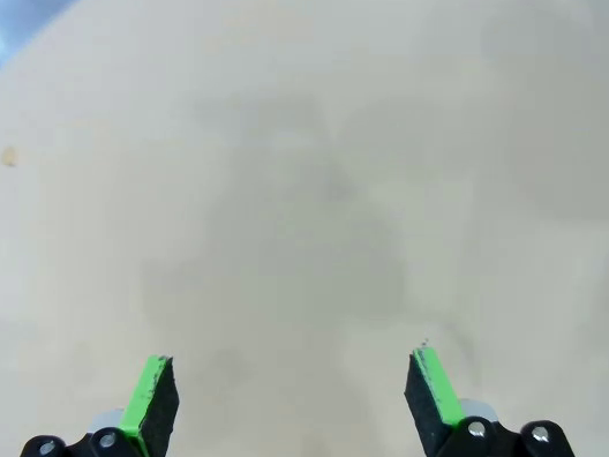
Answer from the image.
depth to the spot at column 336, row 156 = 10 inches.
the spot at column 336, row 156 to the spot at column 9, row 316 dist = 10 inches.
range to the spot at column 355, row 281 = 9 inches.
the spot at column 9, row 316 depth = 10 inches.
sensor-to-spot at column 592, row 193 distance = 9 inches.
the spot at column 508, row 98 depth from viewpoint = 10 inches.
